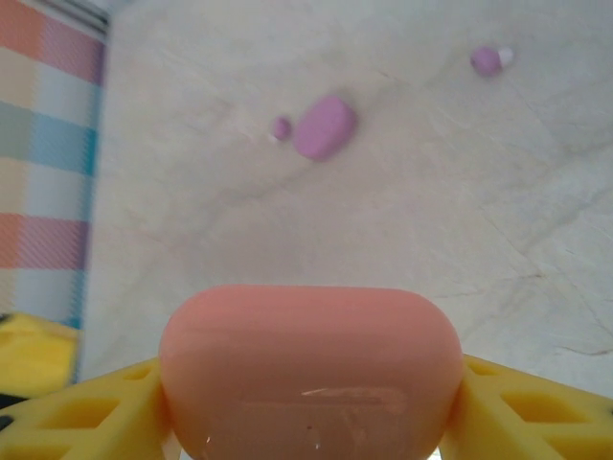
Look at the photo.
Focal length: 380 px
Prompt: Am I right that the purple case is closer to the camera than pixel <75, 63>, or not? It may not be in the frame, in which case answer 'absent'.
Response: yes

Prompt: Depth to the salmon-pink case at <306, 369>, please. Tell me briefly. It may not be in the frame, in which case answer 'absent'.
Response: From the viewpoint of this photo, the salmon-pink case at <306, 369> is 2.6 inches away.

